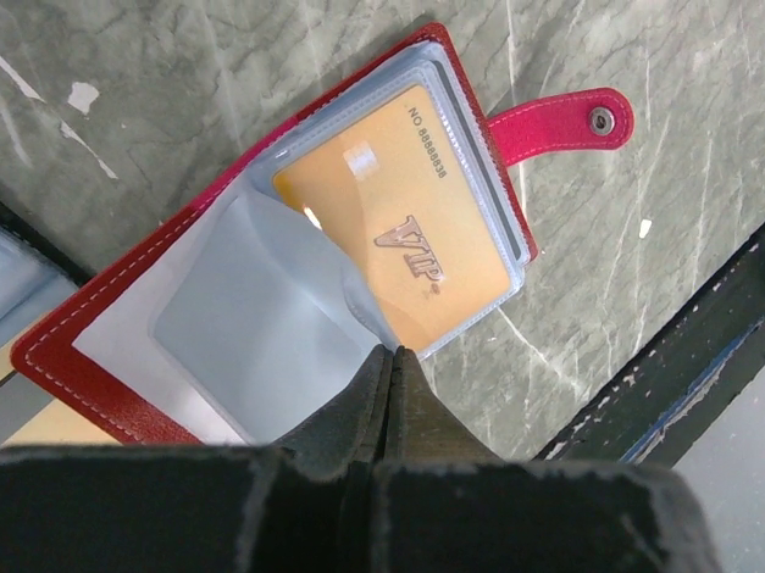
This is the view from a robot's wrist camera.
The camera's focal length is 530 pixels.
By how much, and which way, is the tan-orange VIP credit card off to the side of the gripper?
Left by 0.7 cm

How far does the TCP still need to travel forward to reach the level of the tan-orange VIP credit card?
5.1 cm

